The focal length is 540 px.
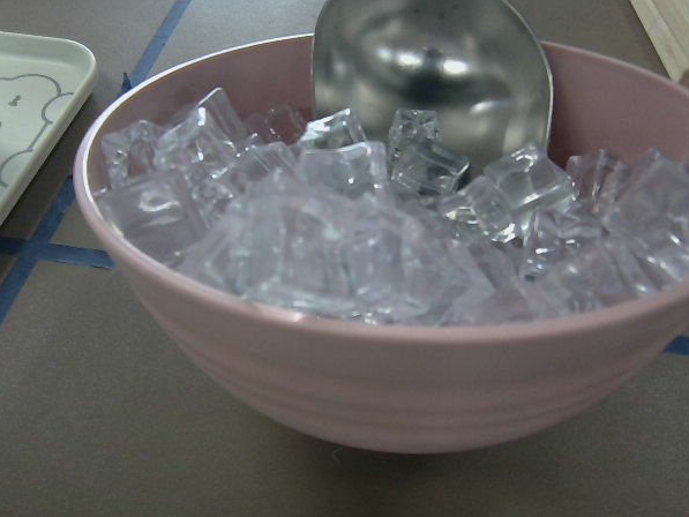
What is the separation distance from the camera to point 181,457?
0.671 ft

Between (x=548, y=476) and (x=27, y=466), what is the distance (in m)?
0.197

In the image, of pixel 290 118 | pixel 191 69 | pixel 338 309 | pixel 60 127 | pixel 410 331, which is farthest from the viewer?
pixel 60 127

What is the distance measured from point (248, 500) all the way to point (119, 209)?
11.5cm

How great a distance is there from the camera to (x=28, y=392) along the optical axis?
0.216 meters

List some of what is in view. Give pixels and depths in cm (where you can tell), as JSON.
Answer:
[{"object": "scoop", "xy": [433, 61], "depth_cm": 21.3}, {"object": "ice", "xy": [329, 223]}]

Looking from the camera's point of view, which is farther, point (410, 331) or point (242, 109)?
point (242, 109)

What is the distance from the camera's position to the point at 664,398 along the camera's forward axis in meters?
0.228

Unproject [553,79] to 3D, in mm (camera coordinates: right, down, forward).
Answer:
(86, -74, 221)

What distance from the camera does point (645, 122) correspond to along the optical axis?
202 mm

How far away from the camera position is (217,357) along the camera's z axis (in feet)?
0.435

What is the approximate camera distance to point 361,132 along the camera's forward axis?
0.203 meters

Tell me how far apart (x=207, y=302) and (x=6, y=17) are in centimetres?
37.0

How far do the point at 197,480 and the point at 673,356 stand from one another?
211 millimetres

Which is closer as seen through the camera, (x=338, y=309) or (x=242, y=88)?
(x=338, y=309)

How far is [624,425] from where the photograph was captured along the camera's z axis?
0.220m

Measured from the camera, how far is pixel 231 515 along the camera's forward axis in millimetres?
193

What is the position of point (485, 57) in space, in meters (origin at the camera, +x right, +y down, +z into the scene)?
(0.056, -0.080, 0.212)
